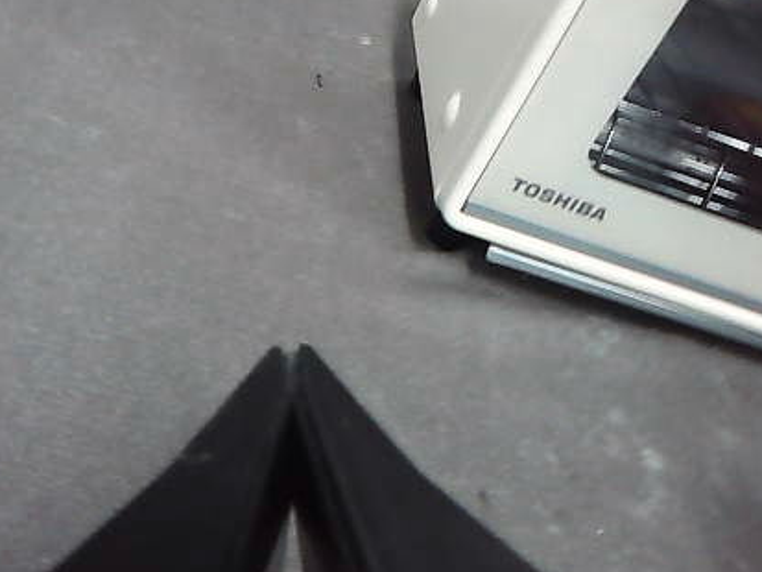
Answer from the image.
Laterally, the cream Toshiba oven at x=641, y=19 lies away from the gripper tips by 0.122 meters to the right.
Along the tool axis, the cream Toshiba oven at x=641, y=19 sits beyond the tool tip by 0.191 meters.
